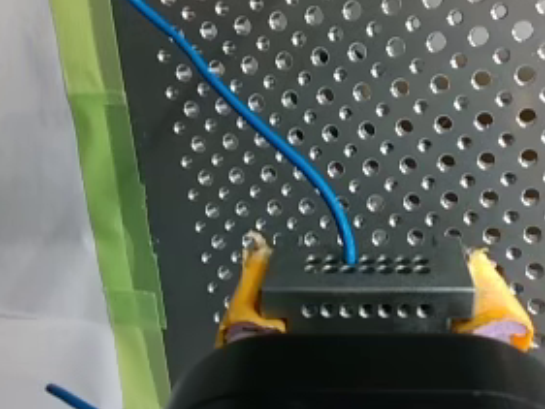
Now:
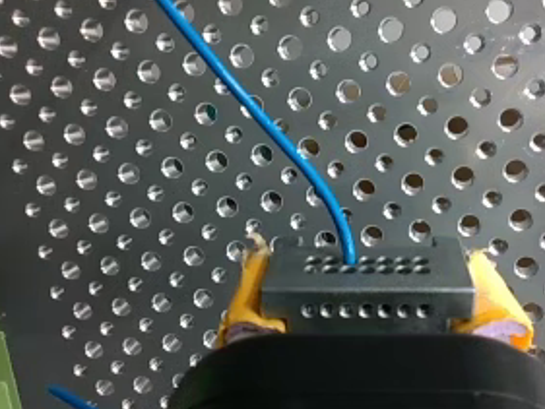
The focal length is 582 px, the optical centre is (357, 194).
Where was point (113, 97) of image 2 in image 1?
[255, 79]
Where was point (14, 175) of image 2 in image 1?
[175, 134]
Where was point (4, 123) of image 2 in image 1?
[170, 94]
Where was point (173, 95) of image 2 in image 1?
[301, 80]
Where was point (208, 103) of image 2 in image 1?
[328, 87]
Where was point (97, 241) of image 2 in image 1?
[234, 189]
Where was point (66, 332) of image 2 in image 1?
[205, 258]
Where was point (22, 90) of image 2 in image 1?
[185, 69]
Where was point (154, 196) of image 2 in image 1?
[280, 158]
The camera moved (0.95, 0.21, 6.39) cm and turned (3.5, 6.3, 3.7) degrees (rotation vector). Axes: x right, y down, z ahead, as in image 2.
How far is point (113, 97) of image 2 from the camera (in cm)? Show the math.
In image 1: (255, 79)
Lens distortion: small
With the camera's turn undone = (255, 79) rotated by (-3.5, -6.3, -3.7) degrees = (183, 122)
Disparity in x = 183 − 113 = 70 px
Pixels from centre = 183 − 357 = -174 px
Depth = (focal length × move right − pixels from centre × move ahead) ÷ disparity = (582 × 0.95 − (-174) × 6.39) ÷ 70 = (552.9 − (-1111.86)) ÷ 70 = 1664.76 ÷ 70 = 23.8 cm
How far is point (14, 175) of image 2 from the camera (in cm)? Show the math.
In image 1: (175, 134)
Lens distortion: small
With the camera's turn undone = (175, 134) rotated by (-3.5, -6.3, -3.7) degrees = (100, 182)
Disparity in x = 100 − 14 = 86 px
Pixels from centre = 100 − 357 = -257 px
Depth = (focal length × move right − pixels from centre × move ahead) ÷ disparity = (582 × 0.95 − (-257) × 6.39) ÷ 86 = (552.9 − (-1642.23)) ÷ 86 = 2195.13 ÷ 86 = 25.5 cm
